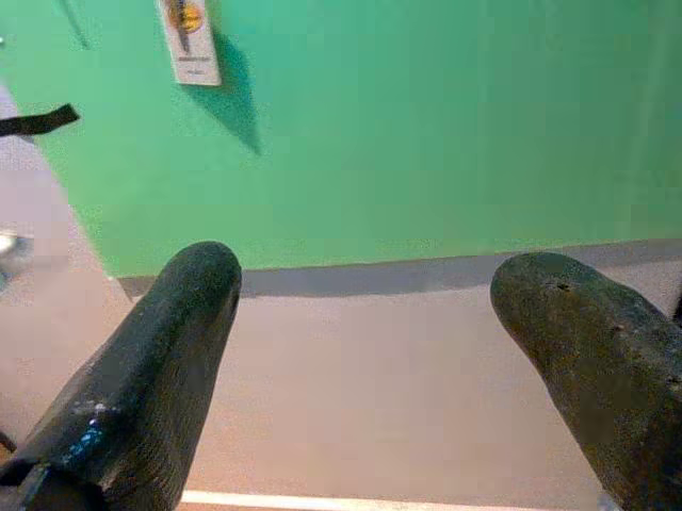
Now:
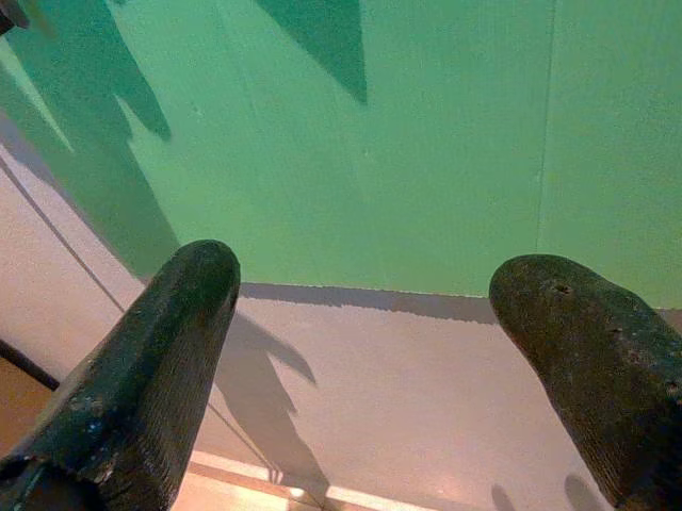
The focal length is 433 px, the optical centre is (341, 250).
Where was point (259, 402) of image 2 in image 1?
hidden
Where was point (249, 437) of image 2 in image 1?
hidden
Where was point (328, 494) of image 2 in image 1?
out of view
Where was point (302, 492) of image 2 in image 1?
out of view
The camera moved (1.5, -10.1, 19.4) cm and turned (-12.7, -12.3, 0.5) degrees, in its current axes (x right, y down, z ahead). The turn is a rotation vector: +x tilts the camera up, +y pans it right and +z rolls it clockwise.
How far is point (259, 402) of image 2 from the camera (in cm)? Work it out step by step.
In image 1: hidden, so can't triangulate
Estimated depth ≈ 47.9 cm
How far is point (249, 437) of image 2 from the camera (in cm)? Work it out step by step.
In image 1: hidden, so can't triangulate
Estimated depth ≈ 60.0 cm
